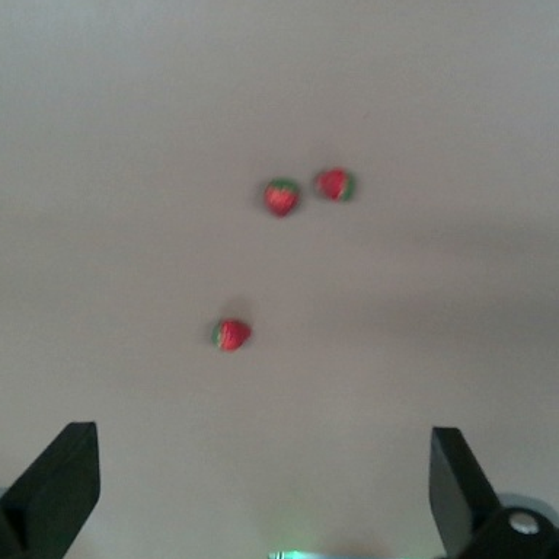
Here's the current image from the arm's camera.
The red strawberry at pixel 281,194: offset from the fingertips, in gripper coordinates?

Left 0.9 cm, up 5.3 cm and forward 37.0 cm

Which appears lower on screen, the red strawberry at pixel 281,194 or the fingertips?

The fingertips

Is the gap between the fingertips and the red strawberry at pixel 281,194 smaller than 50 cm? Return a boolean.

True

